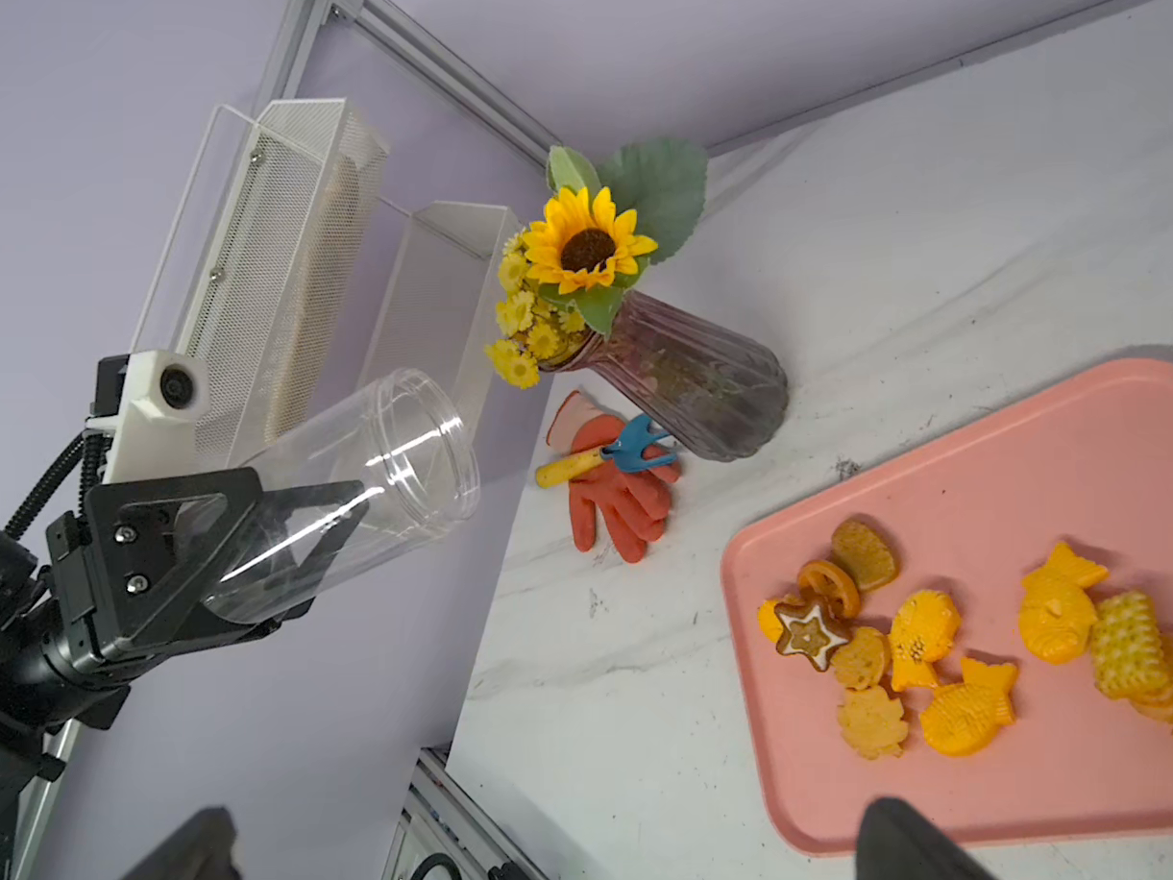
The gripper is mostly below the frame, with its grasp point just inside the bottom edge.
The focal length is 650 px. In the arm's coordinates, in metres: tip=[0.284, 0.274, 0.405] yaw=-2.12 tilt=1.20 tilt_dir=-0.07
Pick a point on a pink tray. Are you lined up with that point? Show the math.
Pink tray: pixel (1113, 465)
Spot straight below the gripper: (1160, 859)
Error right in the image ≈ 0.046 m, after correcting for the viewing angle (in raw pixels, the point is left of the landing spot)
Error up in the image ≈ 0.180 m
Image right, in the arm's axes = (cos(yaw), sin(yaw)) = (cos(-2.12), sin(-2.12)) = (-0.522, -0.853)
Image up, in the arm's axes = (-sin(yaw), cos(yaw)) = (0.853, -0.522)
Move = error right × image right + error up × image up = 0.046 × (-0.522, -0.853) + 0.180 × (0.853, -0.522) = (0.130, -0.133) m
Target = tip + move = (0.284, 0.274) + (0.130, -0.133) = (0.414, 0.141) m
Length of the move = √(0.130² + (-0.133)²) = 0.186 m
Lined up (within 0.02 m)? 0.186 ≥ 0.02, so no
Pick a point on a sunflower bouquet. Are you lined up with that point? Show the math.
Sunflower bouquet: pixel (621, 221)
Spot straight below the gripper: (1160, 859)
Error right in the image ≈ -0.100 m
Error up in the image ≈ 0.313 m
Image right, in the arm's axes = (cos(yaw), sin(yaw)) = (cos(-2.12), sin(-2.12)) = (-0.522, -0.853)
Image up, in the arm's axes = (-sin(yaw), cos(yaw)) = (0.853, -0.522)
Move = error right × image right + error up × image up = -0.100 × (-0.522, -0.853) + 0.313 × (0.853, -0.522) = (0.319, -0.078) m
Target = tip + move = (0.284, 0.274) + (0.319, -0.078) = (0.603, 0.196) m
Length of the move = √(0.319² + (-0.078)²) = 0.328 m
Lined up (within 0.02 m)? 0.328 ≥ 0.02, so no
